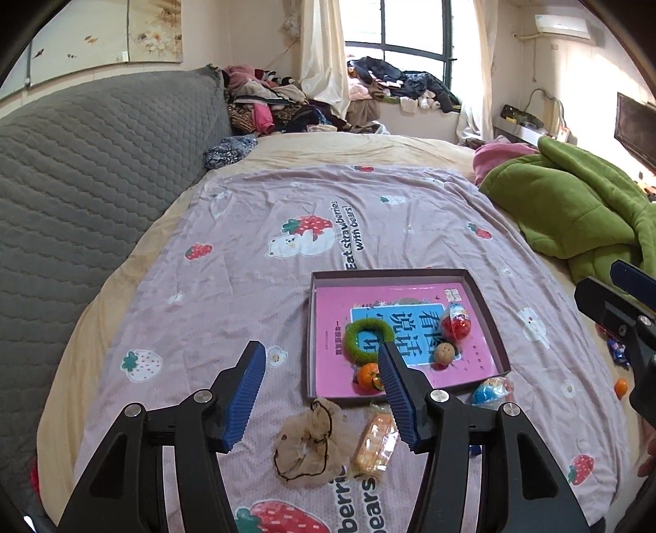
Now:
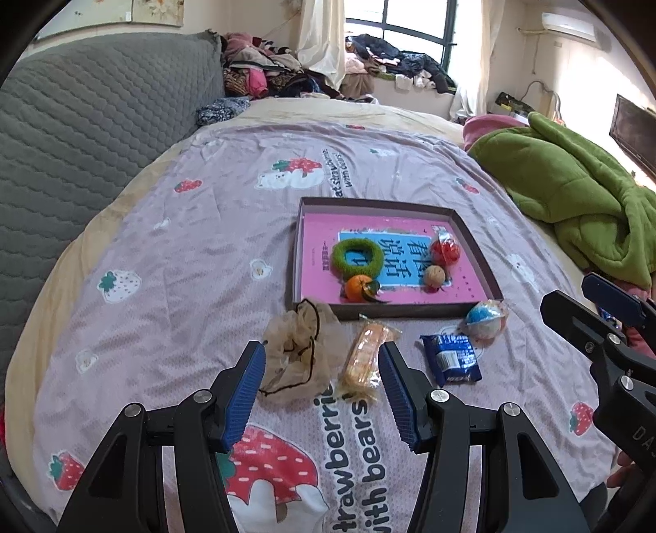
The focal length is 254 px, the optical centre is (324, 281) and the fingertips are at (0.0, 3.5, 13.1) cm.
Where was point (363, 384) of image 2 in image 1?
[371, 470]
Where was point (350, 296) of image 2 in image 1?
[361, 384]
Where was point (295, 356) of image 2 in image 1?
[312, 443]
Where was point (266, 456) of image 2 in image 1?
[288, 525]
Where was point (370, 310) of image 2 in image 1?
[380, 398]
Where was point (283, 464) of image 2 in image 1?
[303, 530]
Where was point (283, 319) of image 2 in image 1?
[300, 415]
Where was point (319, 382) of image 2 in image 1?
[332, 471]
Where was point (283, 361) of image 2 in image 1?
[301, 450]
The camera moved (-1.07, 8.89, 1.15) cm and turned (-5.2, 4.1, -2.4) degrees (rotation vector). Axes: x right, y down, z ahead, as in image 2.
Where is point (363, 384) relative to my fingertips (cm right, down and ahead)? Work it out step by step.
Same point in image 1: (371, 470)
Lens distortion: too large to triangulate
Depth by eye ~ 22.4 cm
Right of the camera ~ 3.7 cm
Down from the camera ~ 9.8 cm
Offset = (right, down, depth) - fingertips = (3.7, 9.8, 22.4) - (0.0, 3.5, 13.1) = (3.7, 6.3, 9.3) cm
Between the fingers? no
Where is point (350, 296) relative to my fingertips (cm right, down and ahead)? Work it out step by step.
Same point in image 1: (361, 384)
Lens distortion: too large to triangulate
Depth by eye ~ 30.8 cm
Right of the camera = (x - centre x) * depth / focal length = (350 - 324) * 30.8 / 254 = 3.2 cm
Down from the camera = (y - centre y) * depth / focal length = (296 - 281) * 30.8 / 254 = 1.8 cm
Offset = (right, down, depth) - fingertips = (3.2, 1.8, 30.8) - (0.0, 3.5, 13.1) = (3.2, -1.7, 17.7) cm
Between the fingers? no
